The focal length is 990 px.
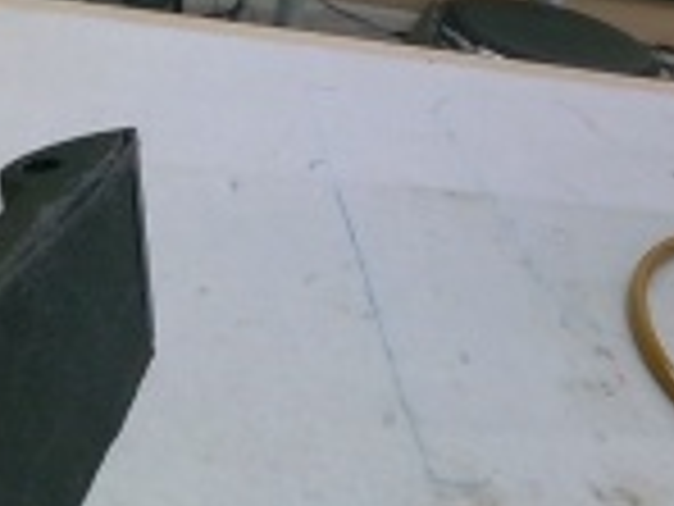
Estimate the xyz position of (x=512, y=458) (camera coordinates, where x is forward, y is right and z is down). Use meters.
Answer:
(0.237, 0.042, 0.048)

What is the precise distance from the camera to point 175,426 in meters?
0.228

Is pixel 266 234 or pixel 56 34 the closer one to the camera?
pixel 266 234

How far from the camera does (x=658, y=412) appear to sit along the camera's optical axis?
0.262 metres

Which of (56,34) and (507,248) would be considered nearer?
(507,248)

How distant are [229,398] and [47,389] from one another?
0.160m

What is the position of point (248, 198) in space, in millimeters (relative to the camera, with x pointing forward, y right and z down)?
(324, -28, -18)

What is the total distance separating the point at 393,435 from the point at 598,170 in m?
0.195

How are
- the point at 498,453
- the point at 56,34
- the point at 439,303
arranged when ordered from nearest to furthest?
the point at 498,453 < the point at 439,303 < the point at 56,34

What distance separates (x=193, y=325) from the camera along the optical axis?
0.856ft

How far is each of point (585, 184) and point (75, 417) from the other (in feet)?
1.047

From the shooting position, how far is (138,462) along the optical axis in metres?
0.216

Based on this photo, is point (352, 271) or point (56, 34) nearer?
point (352, 271)

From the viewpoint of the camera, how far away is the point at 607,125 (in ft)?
1.454

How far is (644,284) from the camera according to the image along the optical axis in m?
0.310

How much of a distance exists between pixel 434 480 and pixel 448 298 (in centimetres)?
7.7

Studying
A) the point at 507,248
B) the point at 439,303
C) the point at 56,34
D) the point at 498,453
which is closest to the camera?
the point at 498,453

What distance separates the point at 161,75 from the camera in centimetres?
40.0

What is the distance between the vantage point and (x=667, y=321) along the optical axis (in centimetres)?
30.2

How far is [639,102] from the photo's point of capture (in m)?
0.478

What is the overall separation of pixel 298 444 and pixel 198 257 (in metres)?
0.080

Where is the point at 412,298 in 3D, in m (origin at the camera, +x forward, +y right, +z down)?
(0.289, 0.022, 0.013)
